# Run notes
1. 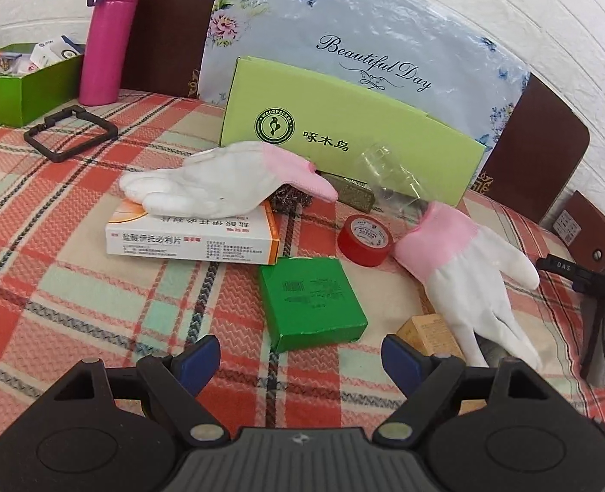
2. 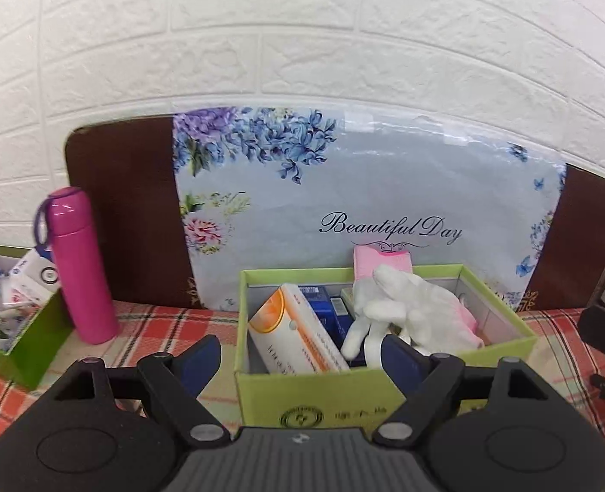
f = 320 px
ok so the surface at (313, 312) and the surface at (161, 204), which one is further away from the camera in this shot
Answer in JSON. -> {"result": "surface at (161, 204)"}
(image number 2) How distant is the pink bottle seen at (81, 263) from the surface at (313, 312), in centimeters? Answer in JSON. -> {"result_cm": 27.1}
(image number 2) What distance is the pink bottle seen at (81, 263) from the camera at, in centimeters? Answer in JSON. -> {"result_cm": 30.7}
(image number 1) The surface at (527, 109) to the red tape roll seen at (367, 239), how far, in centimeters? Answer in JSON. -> {"result_cm": 42.1}
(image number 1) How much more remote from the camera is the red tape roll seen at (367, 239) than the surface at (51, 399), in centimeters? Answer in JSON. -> {"result_cm": 20.7}
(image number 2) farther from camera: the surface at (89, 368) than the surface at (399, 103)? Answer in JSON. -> {"result": false}
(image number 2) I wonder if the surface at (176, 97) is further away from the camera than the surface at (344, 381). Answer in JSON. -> {"result": true}
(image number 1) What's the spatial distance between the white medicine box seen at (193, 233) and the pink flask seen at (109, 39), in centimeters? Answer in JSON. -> {"result_cm": 35.7}
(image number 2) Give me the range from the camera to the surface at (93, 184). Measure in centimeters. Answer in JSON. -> {"result_cm": 33.5}
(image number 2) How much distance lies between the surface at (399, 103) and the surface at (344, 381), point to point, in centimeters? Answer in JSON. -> {"result_cm": 27.9}
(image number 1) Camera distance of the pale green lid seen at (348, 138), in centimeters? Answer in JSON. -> {"result_cm": 29.4}
